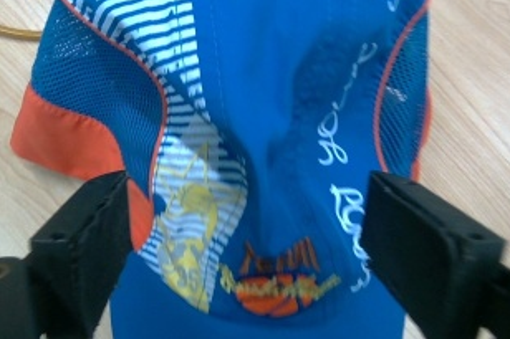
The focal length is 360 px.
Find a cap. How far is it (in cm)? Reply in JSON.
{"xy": [227, 83], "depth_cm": 10.9}
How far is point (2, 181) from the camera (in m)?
0.194
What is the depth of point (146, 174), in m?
0.144
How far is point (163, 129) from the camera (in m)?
0.134
